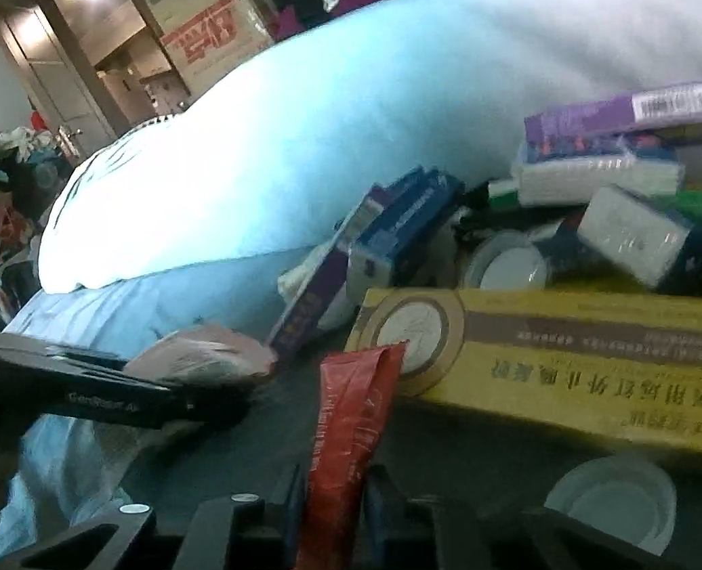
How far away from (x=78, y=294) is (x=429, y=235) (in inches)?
26.78

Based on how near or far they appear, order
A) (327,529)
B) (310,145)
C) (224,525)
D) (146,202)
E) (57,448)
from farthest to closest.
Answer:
(146,202) > (310,145) > (57,448) > (327,529) > (224,525)

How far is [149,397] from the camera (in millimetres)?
218

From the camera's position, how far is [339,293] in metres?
0.266

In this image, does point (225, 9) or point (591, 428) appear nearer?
point (591, 428)

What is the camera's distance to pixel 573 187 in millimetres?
181

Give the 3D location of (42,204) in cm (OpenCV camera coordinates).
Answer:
(-148.8, -43.6, 210.9)

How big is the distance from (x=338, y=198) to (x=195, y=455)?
0.226m

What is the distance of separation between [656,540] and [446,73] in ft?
0.967

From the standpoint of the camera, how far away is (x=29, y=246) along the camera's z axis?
1.927 m

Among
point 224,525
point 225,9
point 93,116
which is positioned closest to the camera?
point 224,525

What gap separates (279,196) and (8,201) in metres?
2.105

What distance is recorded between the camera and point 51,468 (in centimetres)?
27.5

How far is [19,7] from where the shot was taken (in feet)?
7.054

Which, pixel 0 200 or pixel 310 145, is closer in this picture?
pixel 310 145

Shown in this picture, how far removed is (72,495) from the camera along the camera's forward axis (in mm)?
238

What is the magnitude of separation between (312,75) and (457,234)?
23.2 centimetres

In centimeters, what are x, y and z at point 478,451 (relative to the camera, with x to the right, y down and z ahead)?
(4.1, 5.2, 15.1)

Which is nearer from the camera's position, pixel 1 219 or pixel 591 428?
pixel 591 428

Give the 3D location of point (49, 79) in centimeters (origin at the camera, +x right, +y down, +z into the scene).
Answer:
(-163.7, -120.2, 227.4)

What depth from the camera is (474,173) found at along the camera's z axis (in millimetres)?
303

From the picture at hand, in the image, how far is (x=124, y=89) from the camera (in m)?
3.256

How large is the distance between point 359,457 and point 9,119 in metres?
3.039
